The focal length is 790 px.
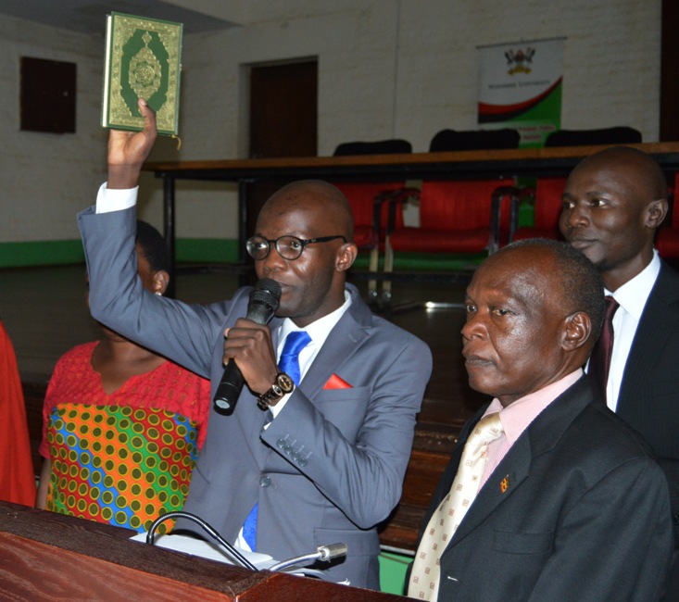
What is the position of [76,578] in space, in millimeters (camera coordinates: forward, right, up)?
(725, -241, -254)

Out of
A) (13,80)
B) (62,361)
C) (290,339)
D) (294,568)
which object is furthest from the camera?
(13,80)

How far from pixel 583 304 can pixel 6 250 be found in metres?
9.19

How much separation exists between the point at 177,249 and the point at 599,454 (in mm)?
9580

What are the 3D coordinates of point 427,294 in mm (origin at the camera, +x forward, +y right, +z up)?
(6625, 738, 50)

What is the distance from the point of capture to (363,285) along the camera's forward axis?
299 inches

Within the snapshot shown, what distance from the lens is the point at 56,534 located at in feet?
2.53

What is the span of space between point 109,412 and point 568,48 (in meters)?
7.13

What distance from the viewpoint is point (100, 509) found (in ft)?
6.13

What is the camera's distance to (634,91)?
753 cm

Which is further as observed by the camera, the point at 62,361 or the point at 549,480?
the point at 62,361

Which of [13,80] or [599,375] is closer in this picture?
[599,375]

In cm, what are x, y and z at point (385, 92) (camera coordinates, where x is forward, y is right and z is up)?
(892, 52, 236)

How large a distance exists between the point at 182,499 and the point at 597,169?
1.32 metres

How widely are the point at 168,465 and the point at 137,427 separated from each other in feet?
0.39

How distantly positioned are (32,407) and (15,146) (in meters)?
7.31

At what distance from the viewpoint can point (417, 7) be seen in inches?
340

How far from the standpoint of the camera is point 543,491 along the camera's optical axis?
1.17 meters

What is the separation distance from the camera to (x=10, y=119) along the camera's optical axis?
30.3 ft

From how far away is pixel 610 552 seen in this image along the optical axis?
109 centimetres

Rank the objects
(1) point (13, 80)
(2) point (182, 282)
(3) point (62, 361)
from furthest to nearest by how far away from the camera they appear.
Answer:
(1) point (13, 80), (2) point (182, 282), (3) point (62, 361)

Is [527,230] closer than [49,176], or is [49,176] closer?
[527,230]

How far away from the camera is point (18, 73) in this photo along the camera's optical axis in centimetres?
927
